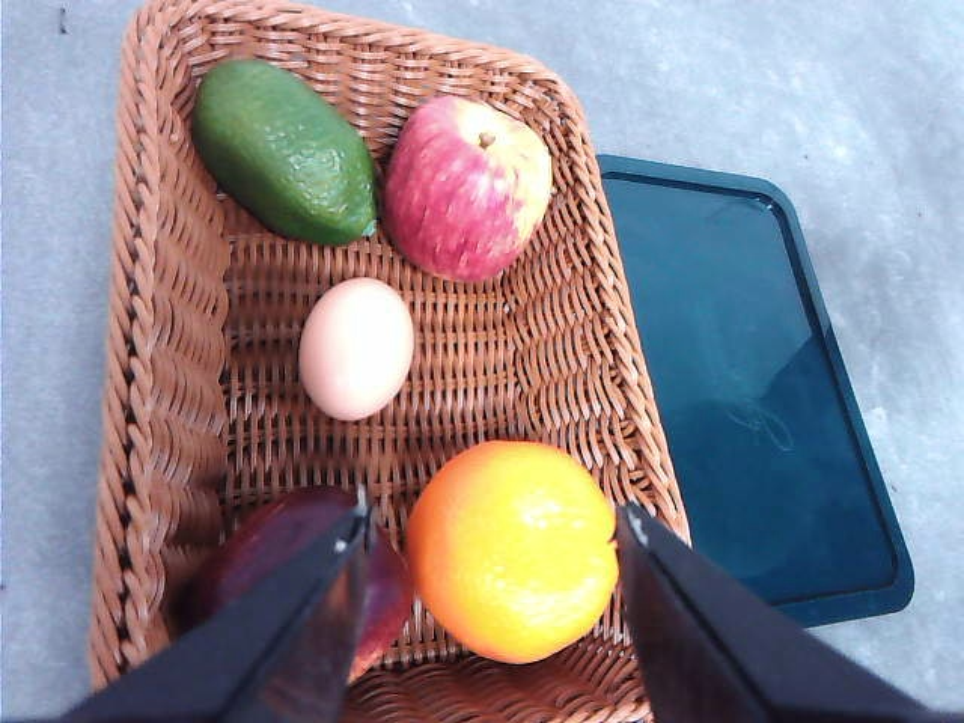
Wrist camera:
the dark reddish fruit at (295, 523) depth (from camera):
20.8 cm
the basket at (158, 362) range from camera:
21.9 cm
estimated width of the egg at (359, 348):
4.3 cm
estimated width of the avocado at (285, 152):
5.5 cm
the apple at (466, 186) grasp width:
6.7 cm
